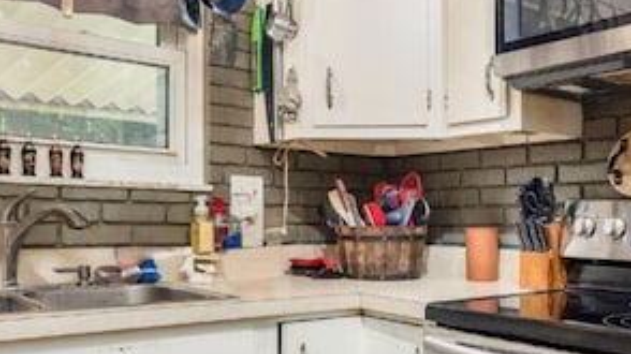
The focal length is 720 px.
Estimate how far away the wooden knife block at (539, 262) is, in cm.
206.2
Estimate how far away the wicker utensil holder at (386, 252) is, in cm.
227.0
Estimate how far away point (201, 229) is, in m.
2.257
